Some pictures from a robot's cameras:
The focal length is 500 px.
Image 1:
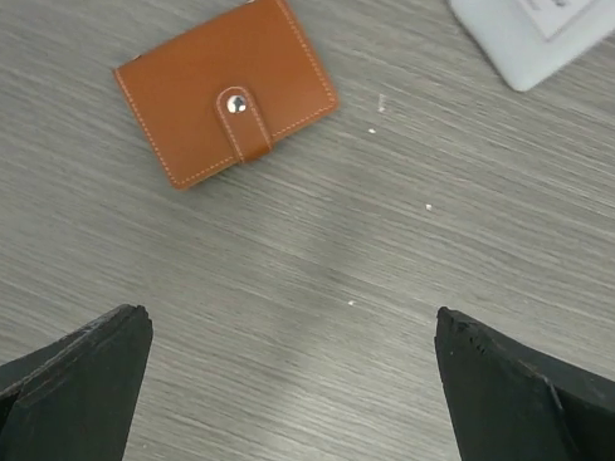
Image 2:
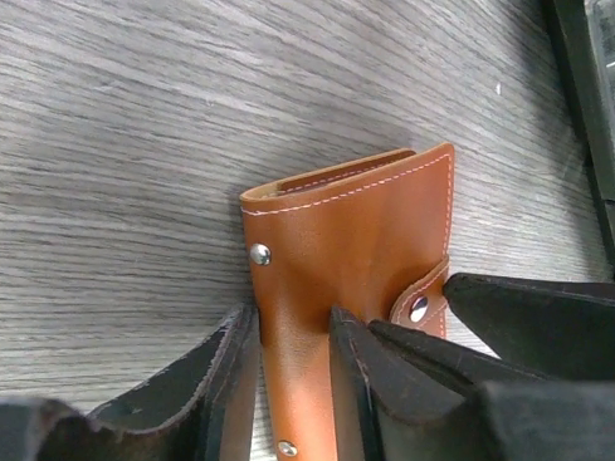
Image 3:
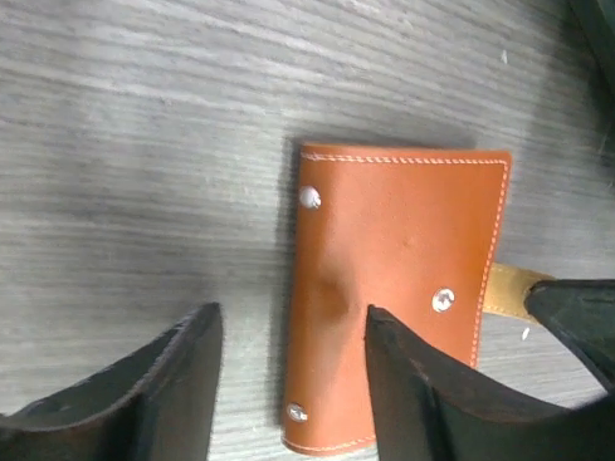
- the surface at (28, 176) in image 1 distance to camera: 28.1 cm
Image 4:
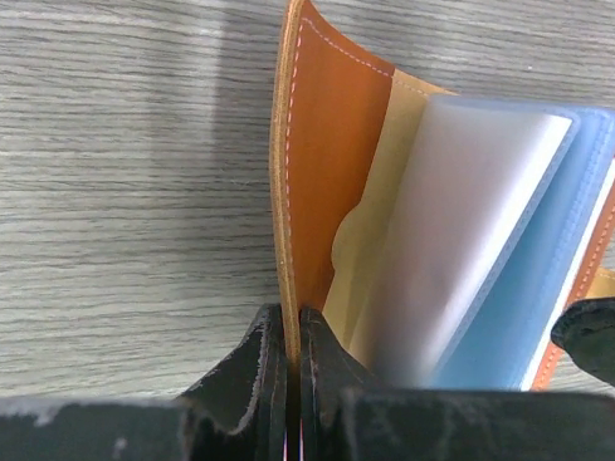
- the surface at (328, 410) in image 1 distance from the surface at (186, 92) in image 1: 19.5 cm
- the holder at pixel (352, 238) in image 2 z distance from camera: 14.3 cm
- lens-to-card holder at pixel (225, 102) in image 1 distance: 26.8 cm
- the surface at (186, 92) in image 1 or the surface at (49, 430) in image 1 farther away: The surface at (186, 92) in image 1
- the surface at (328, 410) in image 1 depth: 28.1 cm
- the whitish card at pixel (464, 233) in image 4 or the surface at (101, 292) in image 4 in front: The whitish card at pixel (464, 233) in image 4
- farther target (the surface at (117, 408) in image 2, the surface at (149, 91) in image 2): The surface at (149, 91) in image 2
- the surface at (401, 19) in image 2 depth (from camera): 15.9 cm
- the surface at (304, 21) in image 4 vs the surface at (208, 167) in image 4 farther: The surface at (208, 167) in image 4
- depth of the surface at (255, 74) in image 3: 14.1 cm
